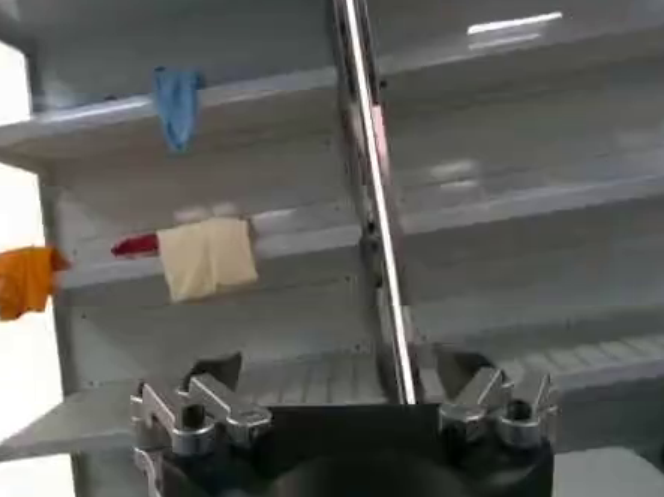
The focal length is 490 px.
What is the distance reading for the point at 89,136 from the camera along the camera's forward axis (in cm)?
118.0

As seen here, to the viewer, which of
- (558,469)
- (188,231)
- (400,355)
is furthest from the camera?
(188,231)

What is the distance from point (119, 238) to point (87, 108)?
1.500 ft

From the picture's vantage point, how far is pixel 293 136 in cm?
143.2

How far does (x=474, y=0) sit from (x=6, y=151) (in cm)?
135.4

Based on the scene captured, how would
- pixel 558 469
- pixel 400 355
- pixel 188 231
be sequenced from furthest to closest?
pixel 188 231
pixel 400 355
pixel 558 469

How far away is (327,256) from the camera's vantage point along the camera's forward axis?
4.596ft

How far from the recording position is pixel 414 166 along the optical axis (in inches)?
56.60

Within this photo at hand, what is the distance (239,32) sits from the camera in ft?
4.858

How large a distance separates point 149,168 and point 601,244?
4.368 ft

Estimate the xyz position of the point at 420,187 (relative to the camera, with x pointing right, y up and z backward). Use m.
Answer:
(0.258, 0.177, -1.437)

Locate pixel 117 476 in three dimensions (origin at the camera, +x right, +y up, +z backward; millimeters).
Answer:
(-624, -663, -1394)

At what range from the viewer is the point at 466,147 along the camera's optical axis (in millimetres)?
1435

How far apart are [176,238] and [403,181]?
69.5 centimetres

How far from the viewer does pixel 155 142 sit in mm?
1352

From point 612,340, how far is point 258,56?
4.055 ft

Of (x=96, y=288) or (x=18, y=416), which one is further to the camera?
(x=18, y=416)

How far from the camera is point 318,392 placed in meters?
1.124

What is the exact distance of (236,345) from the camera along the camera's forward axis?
141.2cm

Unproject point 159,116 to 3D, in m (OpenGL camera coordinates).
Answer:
(-0.369, 0.284, -1.044)

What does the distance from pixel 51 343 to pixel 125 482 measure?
46.5cm

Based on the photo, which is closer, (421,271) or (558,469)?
(558,469)
